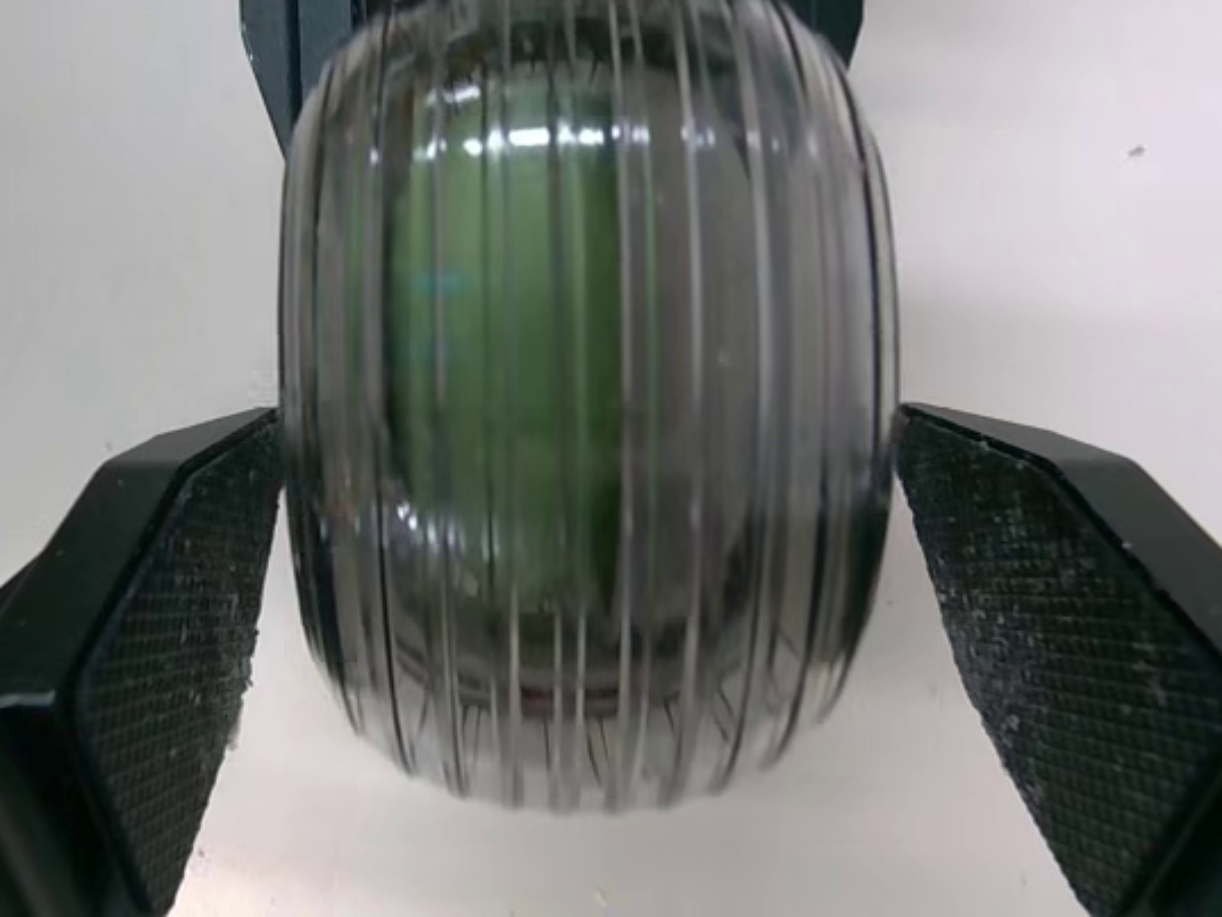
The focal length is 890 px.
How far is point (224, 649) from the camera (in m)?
0.081
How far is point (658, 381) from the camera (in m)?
0.075
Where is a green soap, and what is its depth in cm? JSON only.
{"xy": [506, 406], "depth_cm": 7.6}
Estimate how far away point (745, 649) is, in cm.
8.2
